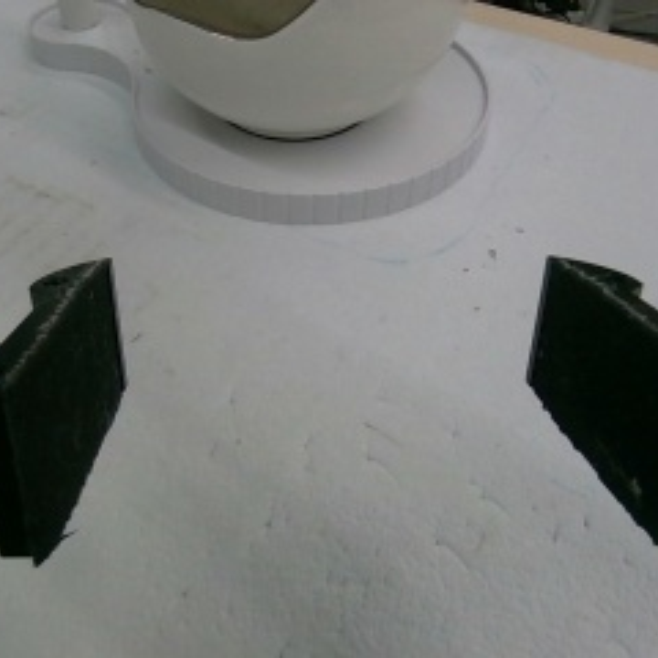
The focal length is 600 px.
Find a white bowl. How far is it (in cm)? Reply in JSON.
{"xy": [302, 61], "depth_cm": 20.1}
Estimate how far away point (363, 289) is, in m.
0.216
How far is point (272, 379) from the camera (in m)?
0.193
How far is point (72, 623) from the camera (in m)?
0.149
